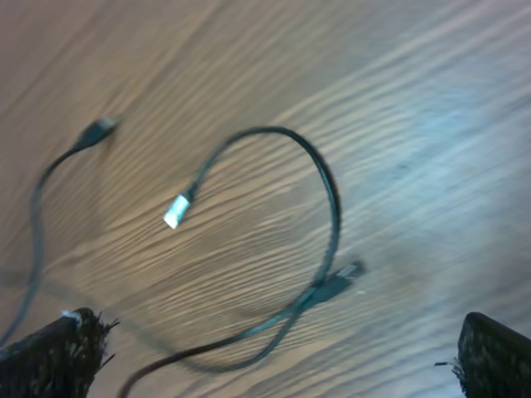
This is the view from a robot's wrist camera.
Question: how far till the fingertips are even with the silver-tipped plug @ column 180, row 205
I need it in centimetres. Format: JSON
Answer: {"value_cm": 21.1}

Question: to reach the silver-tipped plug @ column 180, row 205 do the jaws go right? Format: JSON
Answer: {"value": false}

